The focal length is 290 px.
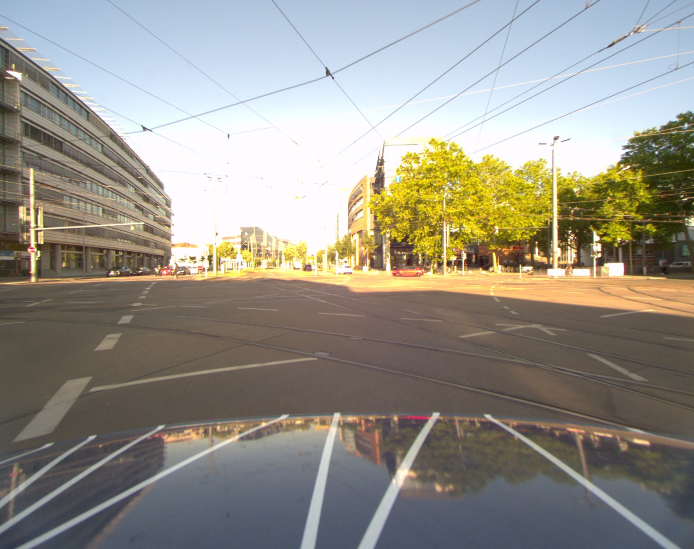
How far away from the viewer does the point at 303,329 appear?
7624 mm

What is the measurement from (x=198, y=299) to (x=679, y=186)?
207 feet

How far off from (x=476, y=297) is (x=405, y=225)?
30887 millimetres

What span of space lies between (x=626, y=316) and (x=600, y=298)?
5290 mm

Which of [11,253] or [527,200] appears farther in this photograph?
[527,200]

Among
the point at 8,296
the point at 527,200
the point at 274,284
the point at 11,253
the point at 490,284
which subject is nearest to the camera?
the point at 8,296

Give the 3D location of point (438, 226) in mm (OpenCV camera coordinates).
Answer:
(14359, -7548, 46412)

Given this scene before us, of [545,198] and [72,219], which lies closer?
[72,219]

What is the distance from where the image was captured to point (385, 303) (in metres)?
12.1

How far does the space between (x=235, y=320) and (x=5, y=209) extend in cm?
3989

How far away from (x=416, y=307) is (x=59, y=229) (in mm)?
45383

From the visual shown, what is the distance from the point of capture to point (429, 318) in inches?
361

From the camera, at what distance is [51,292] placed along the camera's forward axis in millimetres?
17096

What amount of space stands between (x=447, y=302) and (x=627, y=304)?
7085 millimetres

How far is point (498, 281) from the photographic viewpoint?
83.8 feet

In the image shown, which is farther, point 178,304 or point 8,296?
point 8,296

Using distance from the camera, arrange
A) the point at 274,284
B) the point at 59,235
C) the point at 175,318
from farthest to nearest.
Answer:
the point at 59,235, the point at 274,284, the point at 175,318

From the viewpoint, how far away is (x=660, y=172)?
35374 millimetres

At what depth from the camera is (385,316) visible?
30.9ft

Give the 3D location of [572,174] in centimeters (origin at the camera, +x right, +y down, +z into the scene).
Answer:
(4280, -1898, 5654)

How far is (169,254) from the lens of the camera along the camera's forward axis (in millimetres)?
76621

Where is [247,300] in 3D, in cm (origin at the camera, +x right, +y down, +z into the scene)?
(-467, 121, 1365)

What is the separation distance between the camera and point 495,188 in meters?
47.4
